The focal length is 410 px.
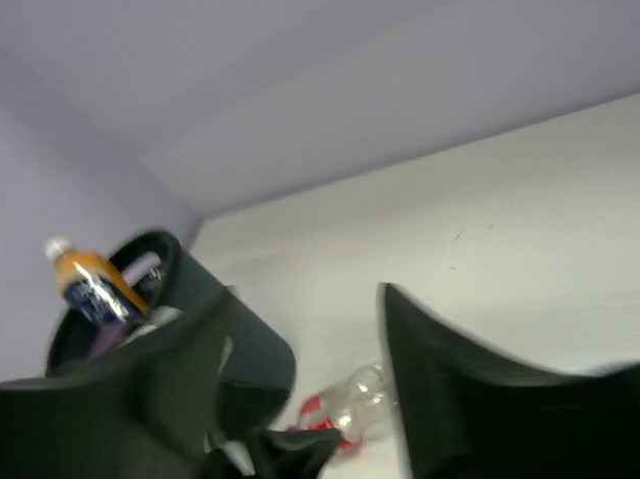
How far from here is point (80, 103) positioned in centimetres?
80.6

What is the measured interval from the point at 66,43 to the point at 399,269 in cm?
68.4

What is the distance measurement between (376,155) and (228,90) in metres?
0.277

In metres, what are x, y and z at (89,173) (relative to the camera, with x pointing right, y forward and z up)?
(-0.474, 0.831, 0.135)

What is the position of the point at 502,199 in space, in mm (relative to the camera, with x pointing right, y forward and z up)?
(249, 550, 55)

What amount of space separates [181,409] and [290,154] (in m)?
0.708

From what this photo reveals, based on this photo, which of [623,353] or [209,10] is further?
[209,10]

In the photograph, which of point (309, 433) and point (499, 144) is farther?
point (499, 144)

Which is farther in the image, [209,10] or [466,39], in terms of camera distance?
[209,10]

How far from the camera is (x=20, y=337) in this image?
69.2 cm

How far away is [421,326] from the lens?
101mm

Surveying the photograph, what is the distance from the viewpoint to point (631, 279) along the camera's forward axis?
1.312 feet

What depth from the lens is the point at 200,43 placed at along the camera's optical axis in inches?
24.95

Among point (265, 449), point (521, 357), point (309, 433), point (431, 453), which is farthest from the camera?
point (521, 357)

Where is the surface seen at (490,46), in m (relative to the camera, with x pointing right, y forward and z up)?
(0.224, 0.529, 0.253)

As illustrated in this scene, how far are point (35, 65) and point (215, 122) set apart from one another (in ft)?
1.171

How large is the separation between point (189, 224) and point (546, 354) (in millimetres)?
839

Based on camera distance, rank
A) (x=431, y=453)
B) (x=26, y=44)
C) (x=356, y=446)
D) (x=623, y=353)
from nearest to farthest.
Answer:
(x=431, y=453), (x=623, y=353), (x=356, y=446), (x=26, y=44)

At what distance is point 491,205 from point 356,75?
0.274 metres

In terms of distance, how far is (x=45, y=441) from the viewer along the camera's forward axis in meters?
0.052

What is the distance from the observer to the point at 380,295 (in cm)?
56.2

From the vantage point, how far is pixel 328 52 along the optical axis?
0.593 metres

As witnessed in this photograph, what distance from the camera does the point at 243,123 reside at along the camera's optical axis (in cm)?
74.0
